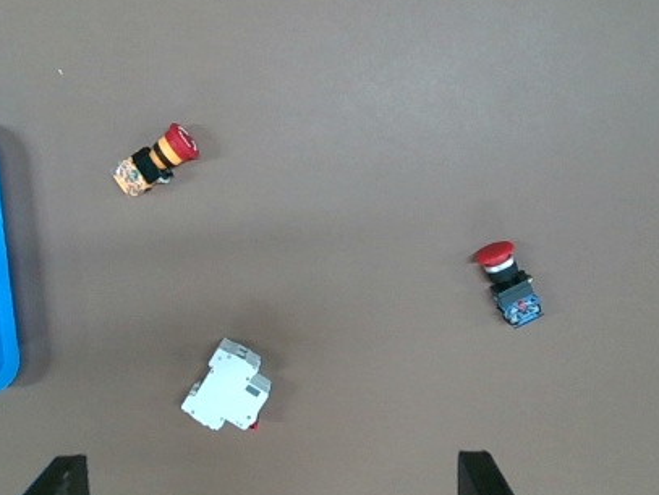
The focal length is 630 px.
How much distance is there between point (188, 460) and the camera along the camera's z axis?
25.73 inches

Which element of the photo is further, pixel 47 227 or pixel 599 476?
pixel 599 476

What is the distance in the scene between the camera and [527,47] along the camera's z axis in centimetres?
58.7

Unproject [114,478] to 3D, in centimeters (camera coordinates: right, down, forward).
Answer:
(-22.7, 24.3, 65.6)

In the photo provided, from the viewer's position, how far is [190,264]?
621 mm

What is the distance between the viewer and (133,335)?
632 millimetres

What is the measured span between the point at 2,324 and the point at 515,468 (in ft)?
1.75

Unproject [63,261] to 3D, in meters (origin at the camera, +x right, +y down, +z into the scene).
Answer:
(-0.266, 0.014, 0.619)

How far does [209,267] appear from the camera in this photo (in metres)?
0.62

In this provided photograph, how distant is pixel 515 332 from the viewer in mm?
632

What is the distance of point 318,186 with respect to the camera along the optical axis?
60.9cm

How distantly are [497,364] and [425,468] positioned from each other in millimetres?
133

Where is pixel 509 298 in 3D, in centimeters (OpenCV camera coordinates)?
(17.0, 4.8, 59.8)

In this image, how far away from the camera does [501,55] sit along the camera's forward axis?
58.9 cm

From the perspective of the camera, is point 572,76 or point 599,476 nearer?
point 572,76

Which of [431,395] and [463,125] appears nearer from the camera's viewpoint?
[463,125]

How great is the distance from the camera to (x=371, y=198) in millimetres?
610

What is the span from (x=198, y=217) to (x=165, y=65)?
14.8 centimetres

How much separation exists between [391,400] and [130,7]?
462 mm

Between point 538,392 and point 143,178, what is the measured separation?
44.4cm

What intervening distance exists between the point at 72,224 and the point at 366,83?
320 mm
